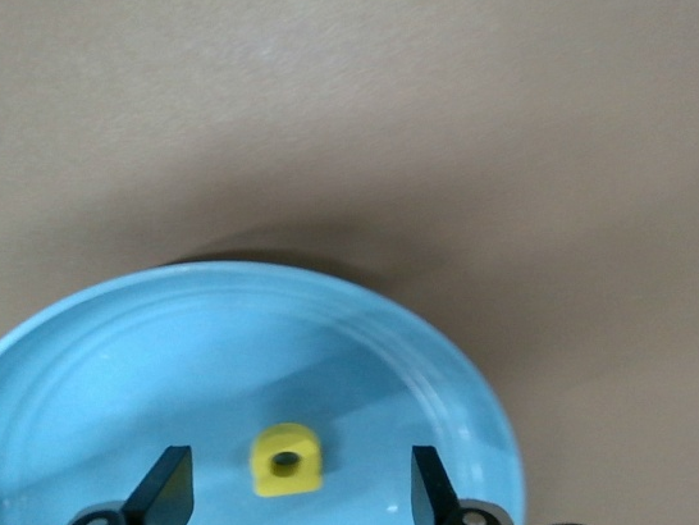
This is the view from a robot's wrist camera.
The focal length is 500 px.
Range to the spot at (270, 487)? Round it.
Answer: 17 cm.
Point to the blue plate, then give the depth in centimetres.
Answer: (85, 389), 16 cm
